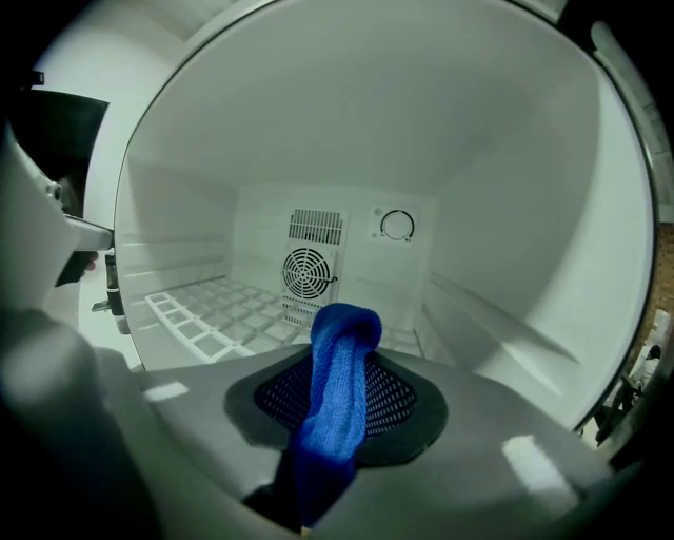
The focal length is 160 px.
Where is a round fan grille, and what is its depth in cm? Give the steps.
Location: (308, 280)
Opposite edges: (294, 250), (317, 296)
Span in pixels = √((317 - 294)² + (296 - 250)²) = 51 px
Actual span ≈ 8.1 cm
Distance = focal length × actual span / span in pixels = 160 × 8.1 / 51 = 25.4 cm
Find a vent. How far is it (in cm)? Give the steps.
Location: (310, 226)
Opposite edges: (314, 242), (318, 211)
Span in pixels = √((318 - 314)² + (242 - 211)²) = 31 px
Actual span ≈ 4.7 cm
Distance = focal length × actual span / span in pixels = 160 × 4.7 / 31 = 24.3 cm
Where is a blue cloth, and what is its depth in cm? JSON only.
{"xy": [344, 332], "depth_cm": 8.9}
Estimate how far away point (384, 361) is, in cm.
7.5
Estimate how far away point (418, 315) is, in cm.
19.8
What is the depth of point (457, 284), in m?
0.115
